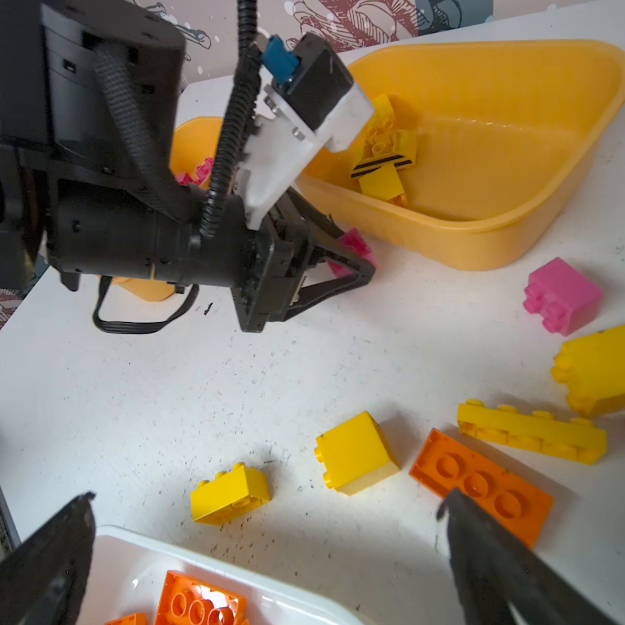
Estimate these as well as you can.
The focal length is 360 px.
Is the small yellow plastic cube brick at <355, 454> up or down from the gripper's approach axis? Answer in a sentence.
In the tool frame, the vertical direction toward the small yellow plastic cube brick at <355, 454> is down.
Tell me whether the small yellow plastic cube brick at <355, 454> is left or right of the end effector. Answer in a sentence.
To center on the small yellow plastic cube brick at <355, 454>, the arm must translate right.
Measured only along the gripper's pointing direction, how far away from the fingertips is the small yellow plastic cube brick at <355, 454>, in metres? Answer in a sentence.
The axial distance from the jaws to the small yellow plastic cube brick at <355, 454> is 0.095 m.
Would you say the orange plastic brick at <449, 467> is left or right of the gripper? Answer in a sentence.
The orange plastic brick at <449, 467> is positioned to the gripper's right.
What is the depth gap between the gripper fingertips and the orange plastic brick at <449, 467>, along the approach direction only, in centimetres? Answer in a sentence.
The remaining forward travel before the fingers are even with the orange plastic brick at <449, 467> is 8.6 cm.
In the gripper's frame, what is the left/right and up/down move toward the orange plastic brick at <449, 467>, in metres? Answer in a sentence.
To line the gripper up with the orange plastic brick at <449, 467> in its own frame, it should move 0.108 m to the right and 0.085 m down.
